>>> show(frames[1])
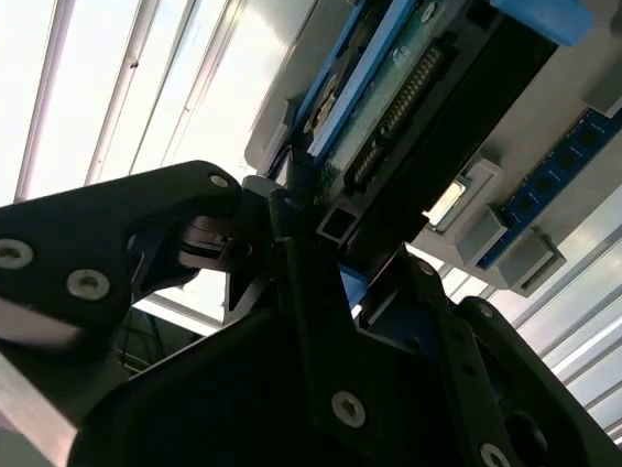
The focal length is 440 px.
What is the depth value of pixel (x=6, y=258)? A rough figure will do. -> Pixel (x=6, y=258) sits about 0.07 m away.
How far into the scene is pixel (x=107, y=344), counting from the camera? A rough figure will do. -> It's 0.07 m away.
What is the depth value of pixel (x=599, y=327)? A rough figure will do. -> 0.33 m.
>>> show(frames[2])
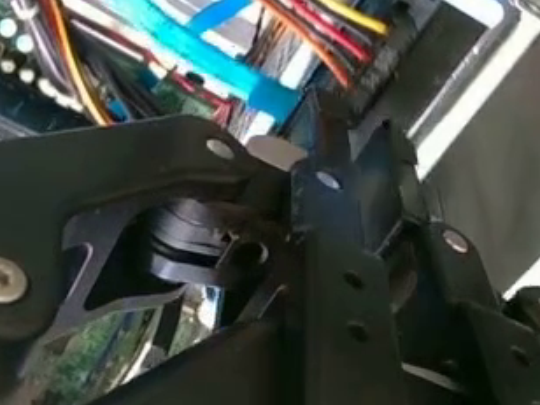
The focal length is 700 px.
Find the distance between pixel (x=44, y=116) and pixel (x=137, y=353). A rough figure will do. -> Around 0.12 m, point to point.
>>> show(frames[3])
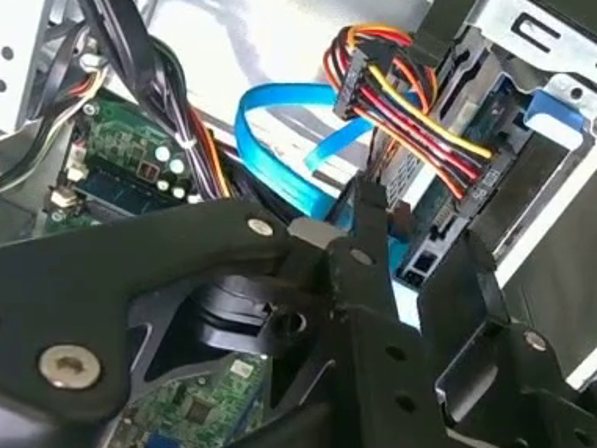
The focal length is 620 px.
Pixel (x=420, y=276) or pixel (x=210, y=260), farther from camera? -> It's pixel (x=420, y=276).
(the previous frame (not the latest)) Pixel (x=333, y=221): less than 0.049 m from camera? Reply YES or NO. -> NO.
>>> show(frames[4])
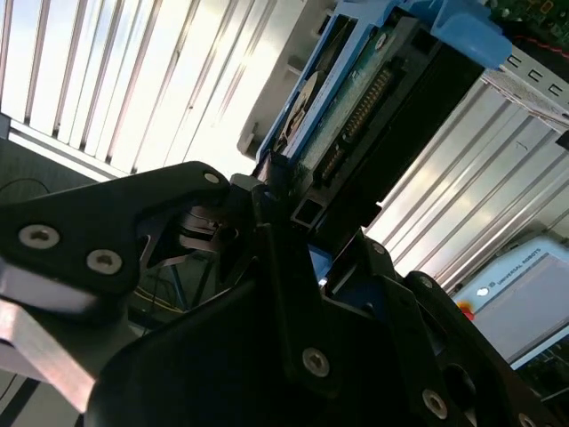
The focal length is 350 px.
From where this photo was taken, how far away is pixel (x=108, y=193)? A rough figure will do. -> Roughly 0.09 m.
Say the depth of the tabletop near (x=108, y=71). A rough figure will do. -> Roughly 0.46 m from the viewpoint.
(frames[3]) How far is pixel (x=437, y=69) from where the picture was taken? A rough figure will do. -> 0.24 m from the camera.
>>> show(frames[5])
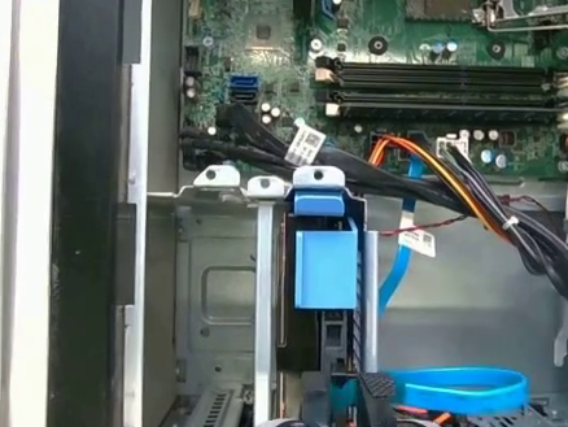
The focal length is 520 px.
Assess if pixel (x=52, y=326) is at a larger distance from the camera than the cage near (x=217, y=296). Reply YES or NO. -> NO.
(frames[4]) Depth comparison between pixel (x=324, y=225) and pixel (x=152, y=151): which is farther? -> I'd go with pixel (x=152, y=151).
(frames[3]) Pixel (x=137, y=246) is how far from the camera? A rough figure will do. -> Around 0.10 m.
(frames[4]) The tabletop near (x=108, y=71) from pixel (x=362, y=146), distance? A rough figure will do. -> 0.46 m
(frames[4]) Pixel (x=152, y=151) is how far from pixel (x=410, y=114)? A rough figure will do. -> Around 0.47 m, point to point.
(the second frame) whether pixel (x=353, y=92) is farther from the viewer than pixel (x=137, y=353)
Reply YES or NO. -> NO.
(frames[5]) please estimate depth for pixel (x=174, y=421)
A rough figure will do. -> Roughly 0.28 m.
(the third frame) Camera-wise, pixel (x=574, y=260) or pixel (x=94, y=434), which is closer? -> Pixel (x=94, y=434) is in front.
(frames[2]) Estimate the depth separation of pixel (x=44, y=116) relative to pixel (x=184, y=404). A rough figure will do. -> Close to 0.24 m.
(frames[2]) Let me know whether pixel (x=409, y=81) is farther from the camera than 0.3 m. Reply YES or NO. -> NO.
